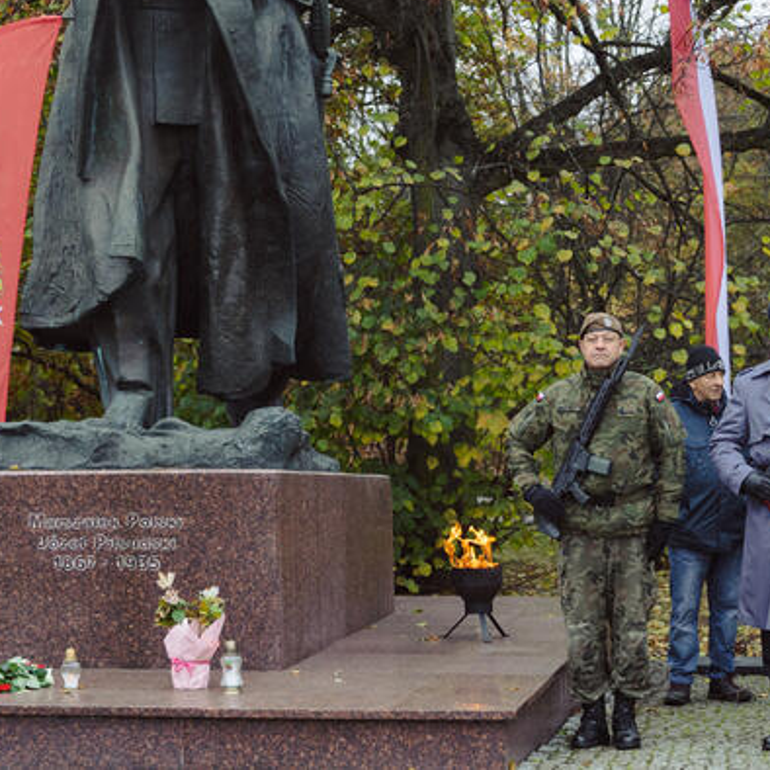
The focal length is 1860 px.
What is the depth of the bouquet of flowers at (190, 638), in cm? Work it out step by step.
Opposite edges: (205, 587), (199, 688)
Physical size ≈ 30.7 cm
Size in the image = √((205 - 199)² + (688 - 587)²) = 101 px
Distance from the camera = focal length × physical size / size in the image = 1860 × 30.7 / 101 = 565.4 cm
